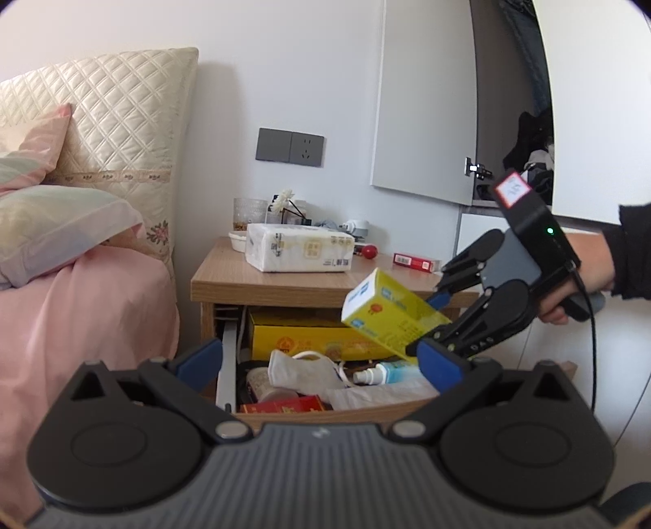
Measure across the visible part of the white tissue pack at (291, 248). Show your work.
Actual span ≈ 15.1 cm
Edge pixels: (246, 247), (353, 250)
Apparent span = √((353 − 246)² + (250 − 247)²) = 107 px
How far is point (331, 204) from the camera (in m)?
0.786
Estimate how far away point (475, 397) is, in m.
0.070
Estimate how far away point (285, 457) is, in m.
0.050
